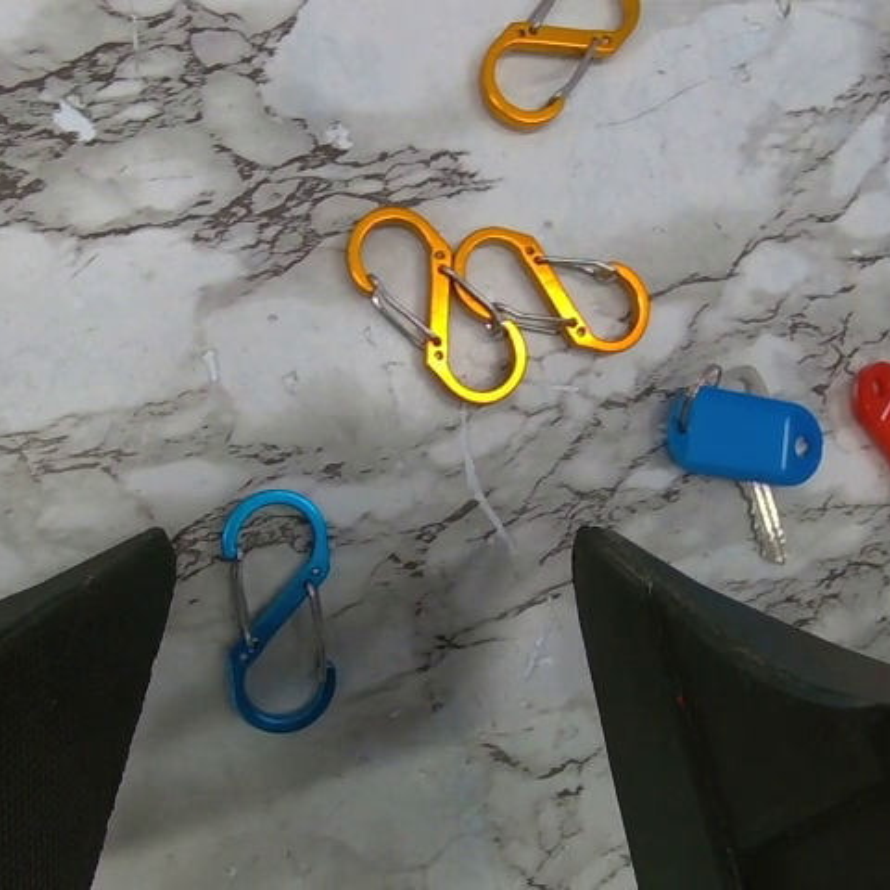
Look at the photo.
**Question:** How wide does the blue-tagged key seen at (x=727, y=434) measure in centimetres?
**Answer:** Around 2.3 centimetres, I'd say.

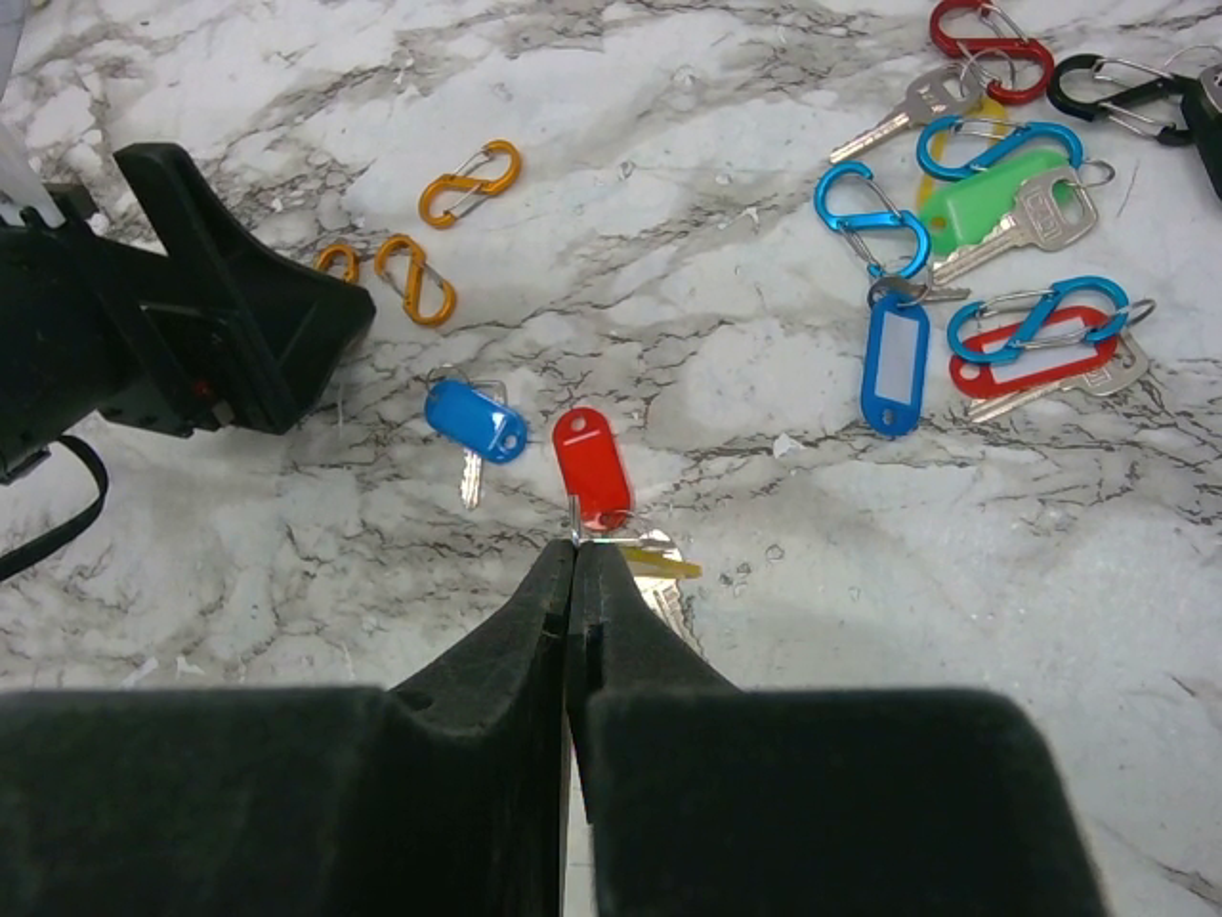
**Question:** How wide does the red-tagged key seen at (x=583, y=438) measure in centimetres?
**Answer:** Around 2.1 centimetres, I'd say.

